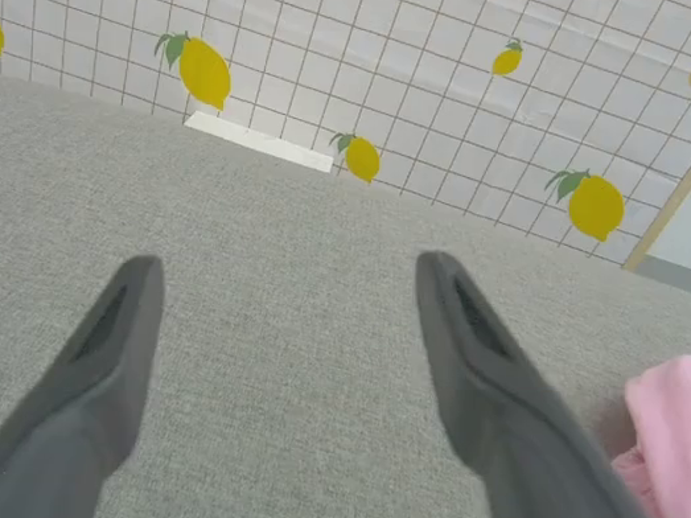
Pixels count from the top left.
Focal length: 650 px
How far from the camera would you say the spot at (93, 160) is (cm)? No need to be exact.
36 cm
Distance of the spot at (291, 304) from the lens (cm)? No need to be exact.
31 cm
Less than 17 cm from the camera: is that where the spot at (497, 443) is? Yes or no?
yes
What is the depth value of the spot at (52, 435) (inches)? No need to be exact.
3 in
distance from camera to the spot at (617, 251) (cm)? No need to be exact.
100 cm
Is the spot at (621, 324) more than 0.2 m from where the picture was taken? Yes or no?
yes
